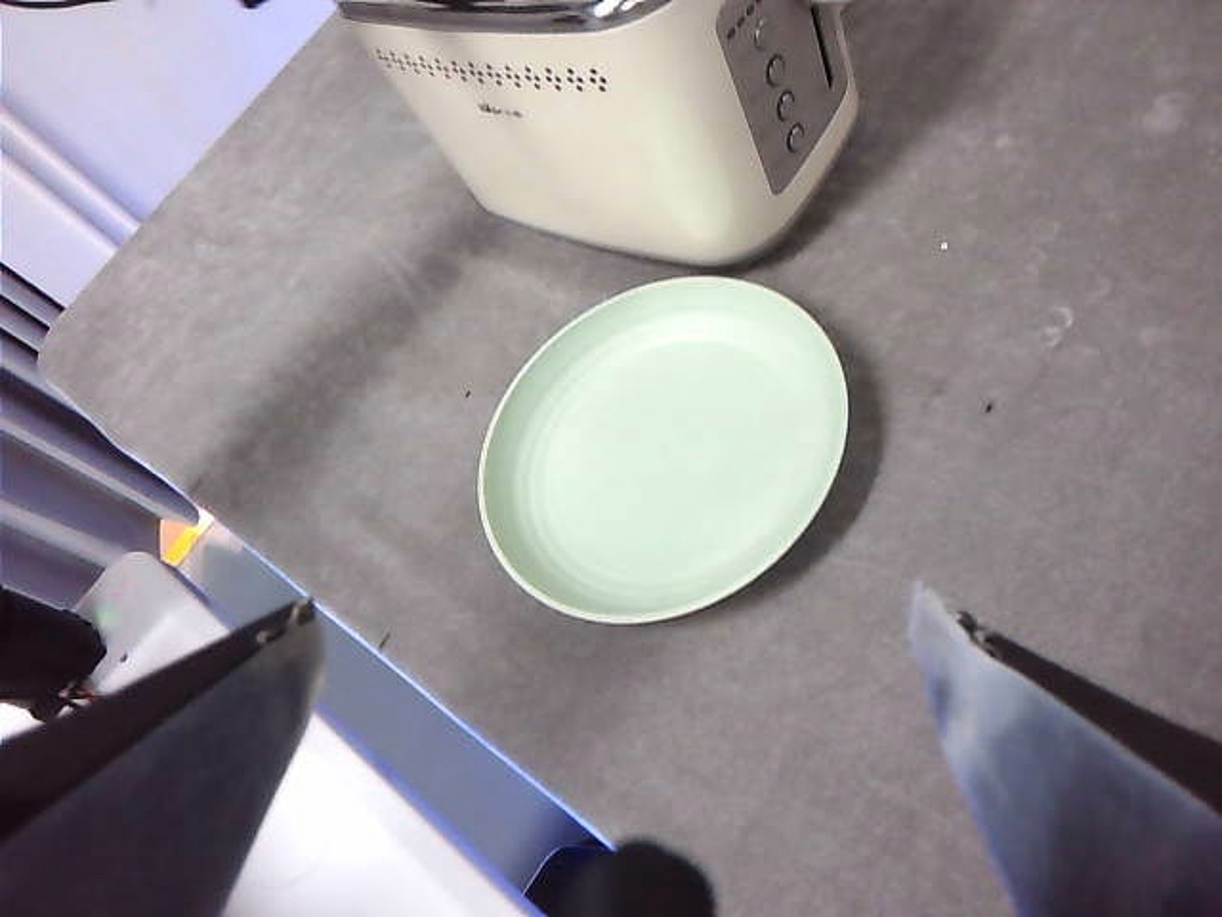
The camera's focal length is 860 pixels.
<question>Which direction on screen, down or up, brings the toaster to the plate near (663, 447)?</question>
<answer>down</answer>
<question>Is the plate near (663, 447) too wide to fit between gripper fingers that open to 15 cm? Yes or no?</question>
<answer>yes</answer>
